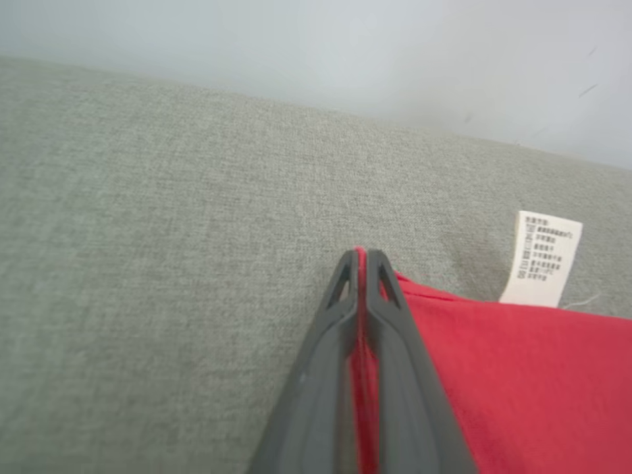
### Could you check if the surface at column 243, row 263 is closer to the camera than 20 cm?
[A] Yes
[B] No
A

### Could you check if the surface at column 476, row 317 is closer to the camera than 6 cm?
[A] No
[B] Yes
A

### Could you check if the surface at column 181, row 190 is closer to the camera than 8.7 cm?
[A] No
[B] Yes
A

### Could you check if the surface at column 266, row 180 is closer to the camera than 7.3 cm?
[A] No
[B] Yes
A

